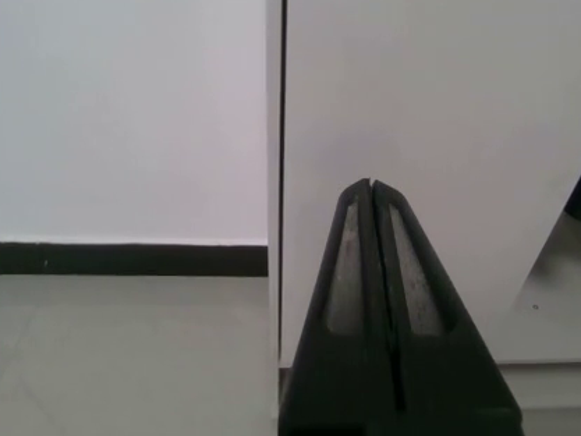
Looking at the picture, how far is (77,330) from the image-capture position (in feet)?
2.68

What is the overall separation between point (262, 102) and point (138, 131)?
200mm

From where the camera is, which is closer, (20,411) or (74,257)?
(20,411)

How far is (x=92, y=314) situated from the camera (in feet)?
2.75

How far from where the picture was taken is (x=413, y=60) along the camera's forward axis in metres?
0.32

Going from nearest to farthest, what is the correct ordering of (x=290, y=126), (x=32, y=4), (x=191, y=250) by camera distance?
(x=290, y=126) < (x=32, y=4) < (x=191, y=250)

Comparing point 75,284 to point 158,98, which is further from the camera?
point 75,284

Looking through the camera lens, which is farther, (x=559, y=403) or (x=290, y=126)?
(x=559, y=403)

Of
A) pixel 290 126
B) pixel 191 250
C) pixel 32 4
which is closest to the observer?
pixel 290 126

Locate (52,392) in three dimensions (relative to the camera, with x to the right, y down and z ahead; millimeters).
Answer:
(-365, 269, 741)

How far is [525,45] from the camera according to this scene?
0.31 meters

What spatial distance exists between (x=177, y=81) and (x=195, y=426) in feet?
1.67

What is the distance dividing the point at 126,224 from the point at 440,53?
0.66 metres

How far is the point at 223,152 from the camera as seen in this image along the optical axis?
0.73 meters

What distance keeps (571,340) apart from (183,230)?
65.9 centimetres

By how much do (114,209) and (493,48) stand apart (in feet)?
2.22

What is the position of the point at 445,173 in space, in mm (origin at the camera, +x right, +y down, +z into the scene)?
(135, -39, 387)

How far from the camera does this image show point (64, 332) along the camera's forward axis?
81.5 cm

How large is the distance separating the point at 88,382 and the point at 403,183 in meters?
0.62

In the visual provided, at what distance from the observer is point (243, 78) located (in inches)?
25.84

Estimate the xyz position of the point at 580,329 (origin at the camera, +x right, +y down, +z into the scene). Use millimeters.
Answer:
(437, 169, 649)

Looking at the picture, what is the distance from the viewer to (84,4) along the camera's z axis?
60.3cm

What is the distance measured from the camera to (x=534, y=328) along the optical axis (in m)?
0.65
